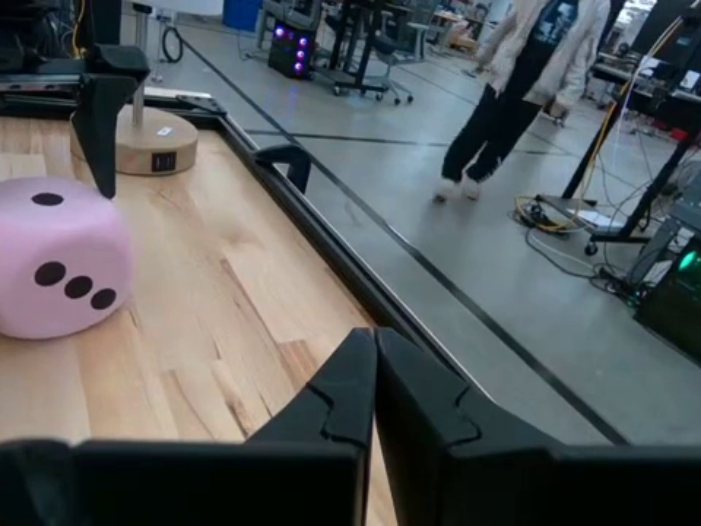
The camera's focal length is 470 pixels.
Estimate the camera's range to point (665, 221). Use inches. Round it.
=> About 98 in
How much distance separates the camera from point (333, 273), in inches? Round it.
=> About 18 in
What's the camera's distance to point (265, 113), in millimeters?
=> About 3682 mm
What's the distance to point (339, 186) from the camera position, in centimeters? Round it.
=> About 290 cm
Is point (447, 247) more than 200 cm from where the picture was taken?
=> Yes
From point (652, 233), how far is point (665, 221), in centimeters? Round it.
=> About 92 cm
